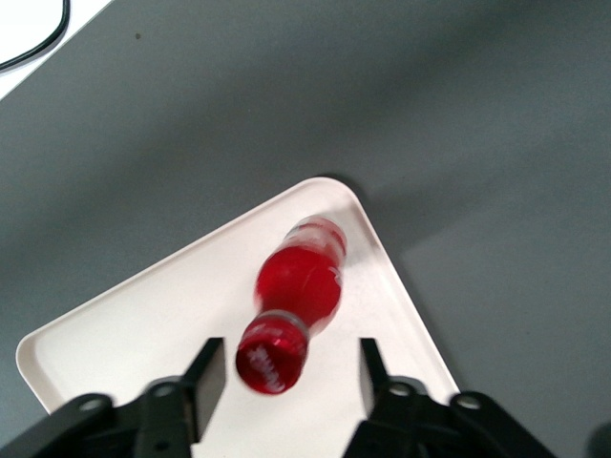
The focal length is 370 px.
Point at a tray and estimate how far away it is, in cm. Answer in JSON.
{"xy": [138, 333], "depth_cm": 35.0}
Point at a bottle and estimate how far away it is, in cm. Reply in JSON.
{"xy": [298, 286], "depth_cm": 18.0}
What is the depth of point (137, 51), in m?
0.299
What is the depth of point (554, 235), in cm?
29.6
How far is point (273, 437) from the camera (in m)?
0.358
